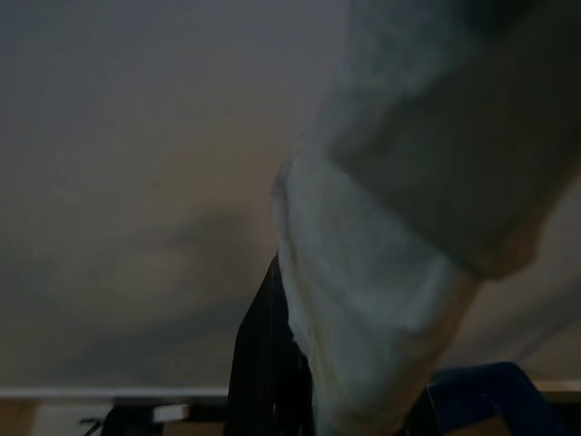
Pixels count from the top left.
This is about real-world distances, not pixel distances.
Prompt: how far point [468, 17] from point [294, 306]
Use a full sentence.
Response: distance from point [468, 17] to point [294, 306] is roughly 9.5 cm

Prompt: What's the distance from my viewpoint to point [457, 61]? Use a full sentence.
Response: Relative to the camera, point [457, 61] sits at a depth of 10.8 cm.

Prompt: How much depth separates point [220, 222] from point [185, 413]? Use a full sentence.
Response: Relative to point [220, 222], point [185, 413] is further back by 45.2 cm.

